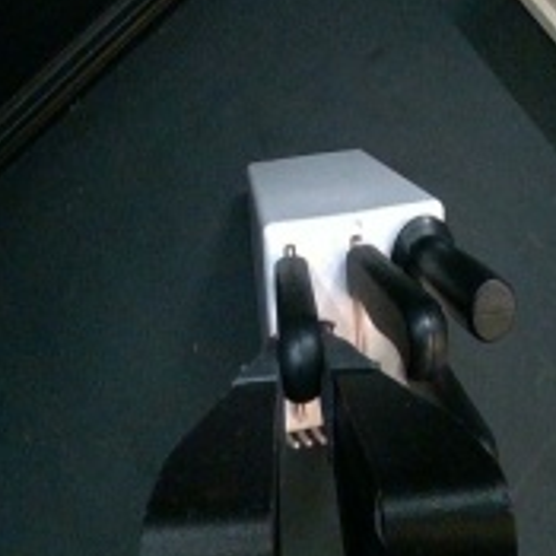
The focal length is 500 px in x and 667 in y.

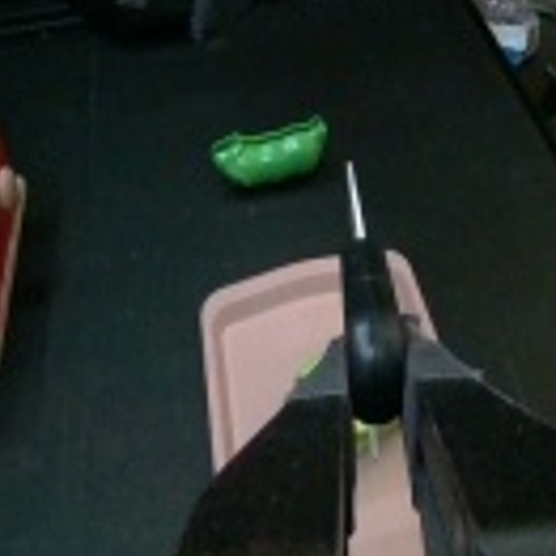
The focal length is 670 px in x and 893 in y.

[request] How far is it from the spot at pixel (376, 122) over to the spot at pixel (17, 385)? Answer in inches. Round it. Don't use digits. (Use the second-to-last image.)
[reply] Ten inches
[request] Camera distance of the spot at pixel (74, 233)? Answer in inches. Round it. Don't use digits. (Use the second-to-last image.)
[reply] Thirteen inches
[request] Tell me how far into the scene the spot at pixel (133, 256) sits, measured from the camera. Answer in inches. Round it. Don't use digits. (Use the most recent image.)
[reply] Nineteen inches
